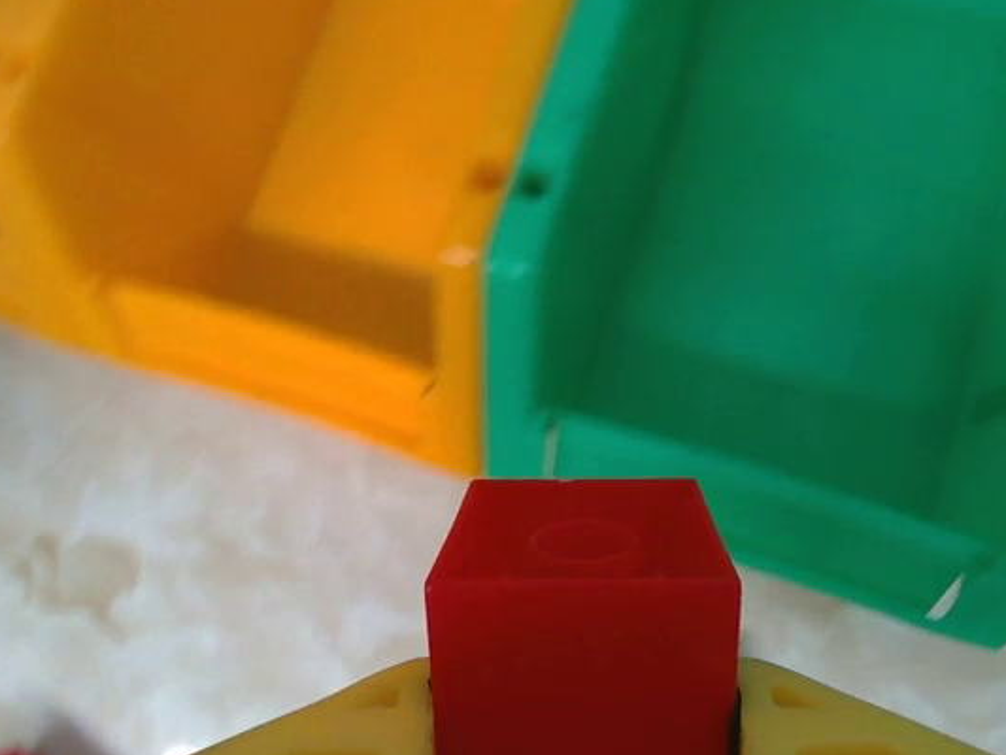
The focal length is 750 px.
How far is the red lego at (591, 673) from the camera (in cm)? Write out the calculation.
Actual size ≈ 3.0 cm
Edges: (431, 673), (735, 673)
Apparent size = 735 - 431 = 304 px
Distance from the camera = focal length × actual size / apparent size = 750 × 3.0 / 304 = 7.4 cm
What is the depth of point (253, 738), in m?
0.070
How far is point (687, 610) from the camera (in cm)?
7.2
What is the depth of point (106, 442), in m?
0.233
